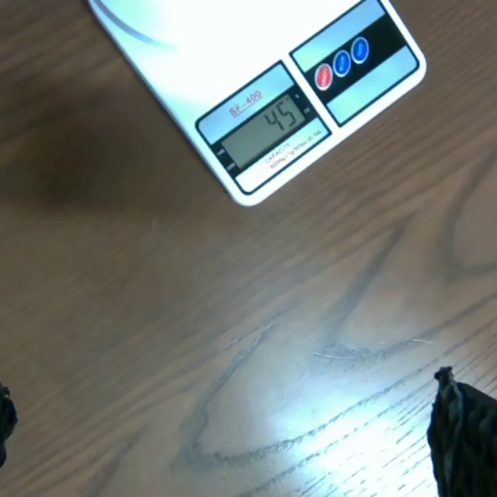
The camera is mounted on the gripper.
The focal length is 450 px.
Per the wrist feed, pointing the jaws at the white scale at pixel x=272, y=73 needs a move up.
Along the tool axis, the white scale at pixel x=272, y=73 sits beyond the tool tip by 22 centimeters.
Compared with the fingertips, the white scale at pixel x=272, y=73 sits off to the side by 3 centimeters to the right.
